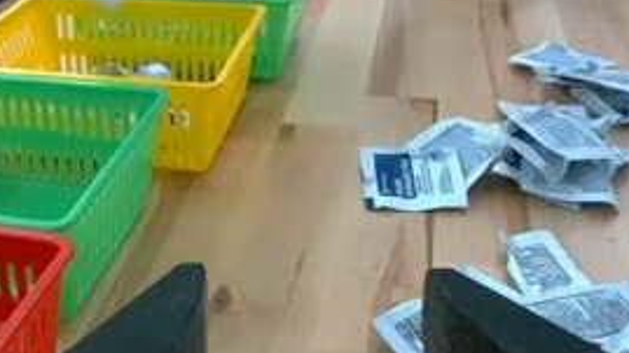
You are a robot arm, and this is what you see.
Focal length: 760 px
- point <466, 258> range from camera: 0.34 meters
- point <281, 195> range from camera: 0.38 meters
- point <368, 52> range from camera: 0.53 meters
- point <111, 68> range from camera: 0.47 meters
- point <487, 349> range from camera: 0.09 meters
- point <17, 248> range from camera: 0.25 meters
